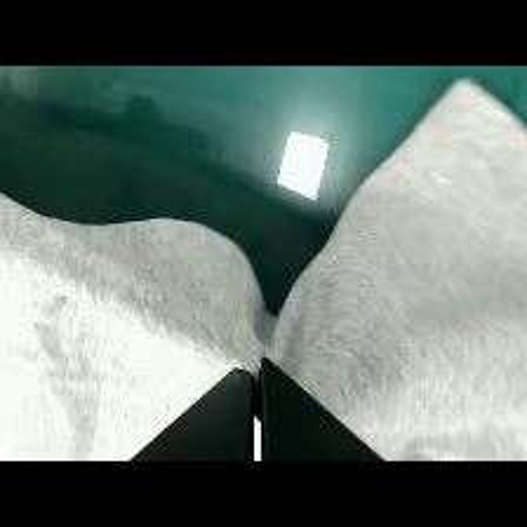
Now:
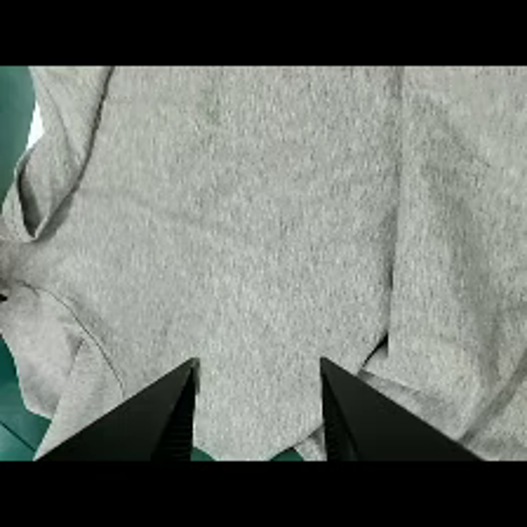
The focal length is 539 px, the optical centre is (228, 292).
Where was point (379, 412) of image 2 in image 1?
on the gripper
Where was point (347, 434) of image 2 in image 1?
on the gripper
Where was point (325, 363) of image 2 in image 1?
on the gripper
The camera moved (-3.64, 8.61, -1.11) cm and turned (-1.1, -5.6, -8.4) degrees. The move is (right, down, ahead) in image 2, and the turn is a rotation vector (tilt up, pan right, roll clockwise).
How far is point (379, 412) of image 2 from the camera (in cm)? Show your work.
Match in image 1: it moves with the camera, so can't triangulate
Estimated depth ≈ 12.3 cm
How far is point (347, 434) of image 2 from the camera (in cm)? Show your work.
Match in image 1: it moves with the camera, so can't triangulate
Estimated depth ≈ 12.9 cm
